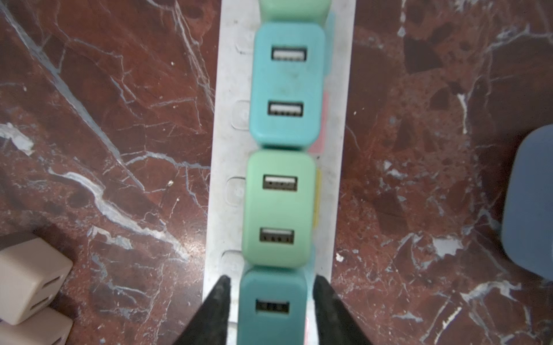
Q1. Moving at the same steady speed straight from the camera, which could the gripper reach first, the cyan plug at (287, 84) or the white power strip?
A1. The cyan plug

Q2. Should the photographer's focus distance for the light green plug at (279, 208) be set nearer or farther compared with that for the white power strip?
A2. Nearer

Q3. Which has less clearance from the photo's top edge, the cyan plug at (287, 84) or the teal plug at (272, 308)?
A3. The cyan plug

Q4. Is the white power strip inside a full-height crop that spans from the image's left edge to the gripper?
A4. No

